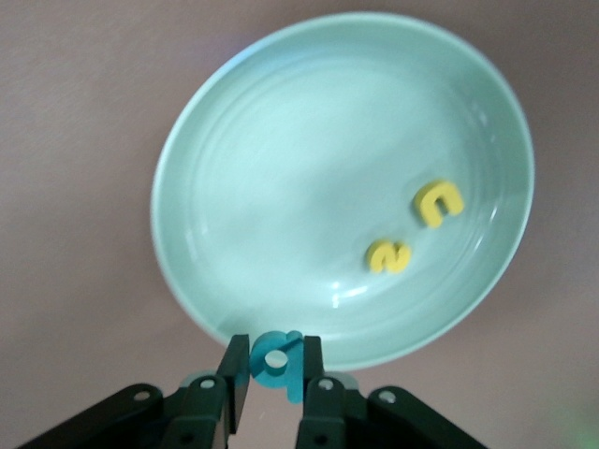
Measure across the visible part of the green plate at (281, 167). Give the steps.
Actual size: about 19.0 cm
Edge pixels: (165, 144), (523, 232)
Size in pixels = sqrt((523 - 165)^2 + (232 - 144)^2) = 369 px
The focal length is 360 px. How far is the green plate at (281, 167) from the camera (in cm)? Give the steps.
Distance = focal length * actual size / size in pixels = 360 * 19.0 / 369 = 18.5 cm
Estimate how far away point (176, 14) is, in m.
0.162
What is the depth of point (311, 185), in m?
0.198
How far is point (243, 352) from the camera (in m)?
0.145
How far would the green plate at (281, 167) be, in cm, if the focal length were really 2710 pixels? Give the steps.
Distance = focal length * actual size / size in pixels = 2710 * 19.0 / 369 = 139.5 cm
